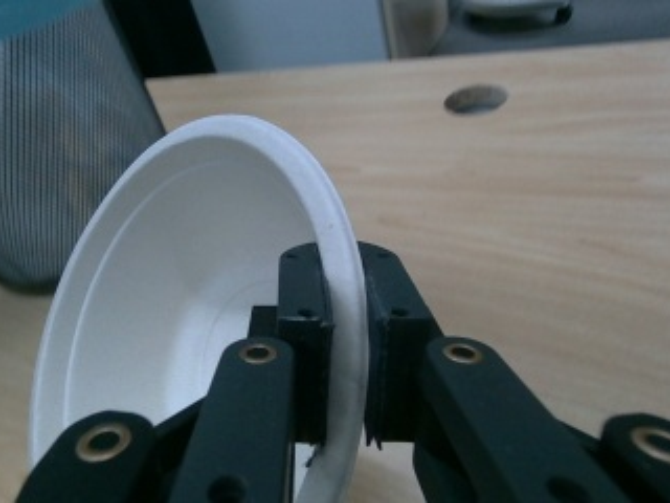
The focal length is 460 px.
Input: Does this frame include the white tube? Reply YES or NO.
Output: NO
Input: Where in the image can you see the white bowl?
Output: (x=189, y=315)
